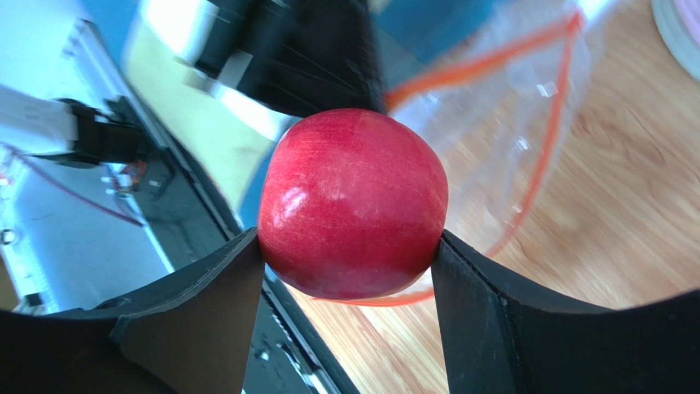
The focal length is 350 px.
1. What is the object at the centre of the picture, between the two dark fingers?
It appears to be a red apple.
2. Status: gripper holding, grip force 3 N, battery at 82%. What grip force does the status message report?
The status message reports a grip force of 3 N.
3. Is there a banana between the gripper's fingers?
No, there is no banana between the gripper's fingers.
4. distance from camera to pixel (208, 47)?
Approximately 142 mm
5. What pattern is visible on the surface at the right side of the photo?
The surface has a brown wood-grain pattern with pale streaks of reflected light.
